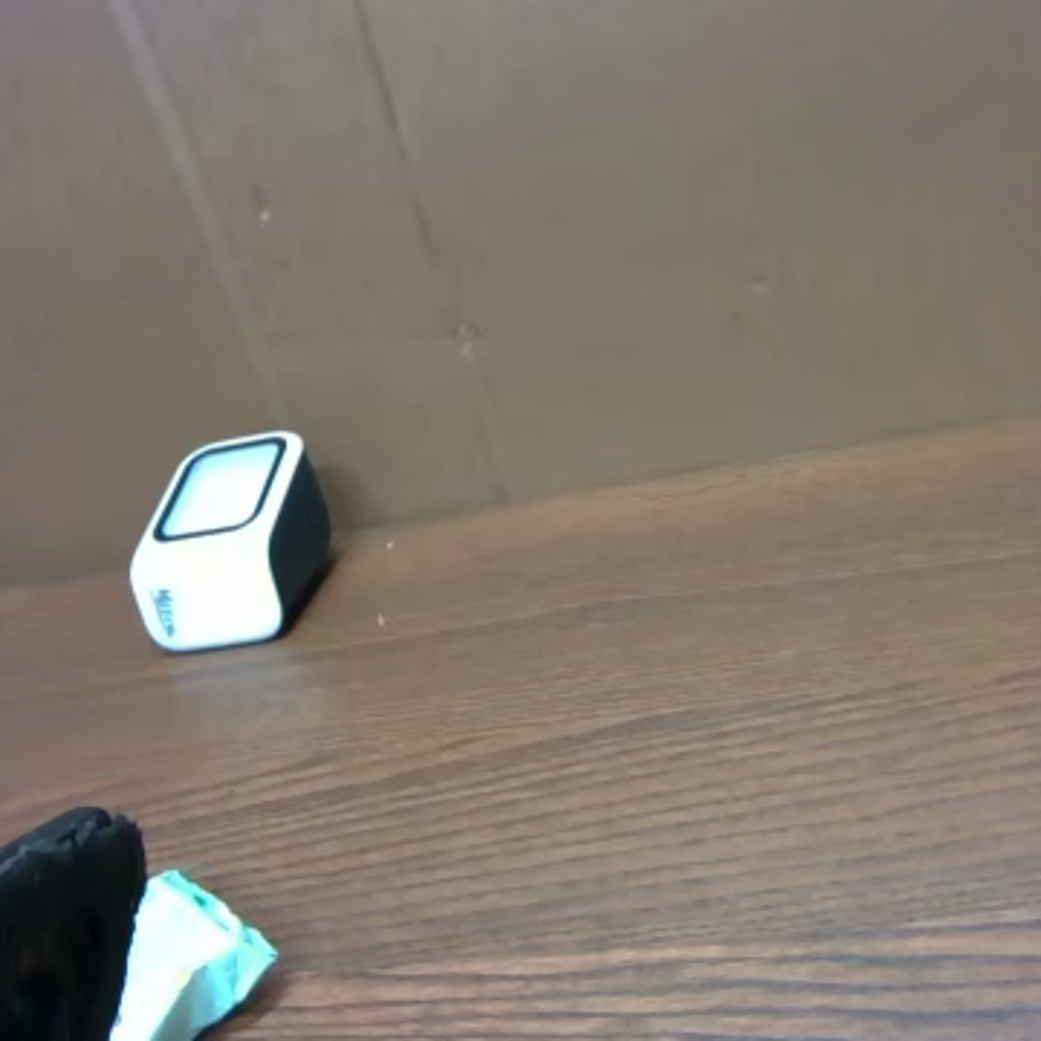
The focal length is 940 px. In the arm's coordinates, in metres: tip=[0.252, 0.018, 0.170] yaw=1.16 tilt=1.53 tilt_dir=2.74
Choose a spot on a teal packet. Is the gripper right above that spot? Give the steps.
Teal packet: at (203, 955)
Spot straight below the gripper: below the image
Error right in the image ≈ -0.175 m
Error up in the image ≈ 0.136 m
Image right, in the arm's axes = (cos(yaw), sin(yaw)) = (cos(1.16), sin(1.16)) = (0.399, 0.917)
Image up, in the arm's axes = (-sin(yaw), cos(yaw)) = (-0.917, 0.399)
Move = error right · image right + error up · image up = -0.175 · (0.399, 0.917) + 0.136 · (-0.917, 0.399) = (-0.195, -0.106) m
Goal = tip + move = (0.252, 0.018) + (-0.195, -0.106) = (0.057, -0.088) m
Distance to move = √((-0.195)² + (-0.106)²) = 0.222 m
Lined up (within 0.02 m)? 0.222 ≥ 0.02, so no
